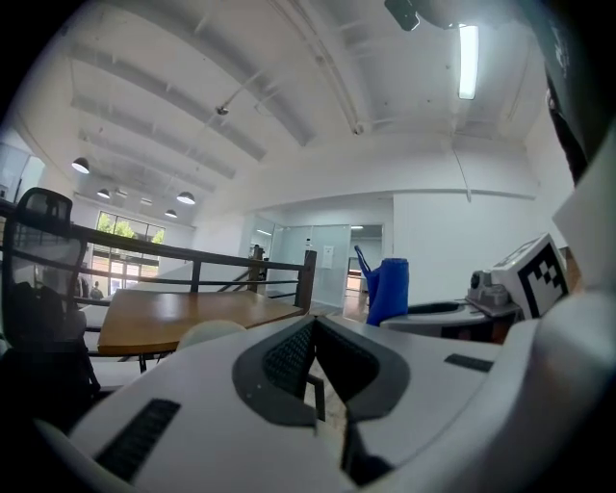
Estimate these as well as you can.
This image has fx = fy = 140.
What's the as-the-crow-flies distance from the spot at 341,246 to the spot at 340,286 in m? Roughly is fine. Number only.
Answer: 1.1
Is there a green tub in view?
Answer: No.
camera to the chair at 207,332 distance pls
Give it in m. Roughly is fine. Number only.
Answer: 0.4
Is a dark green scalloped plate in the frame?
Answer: No.
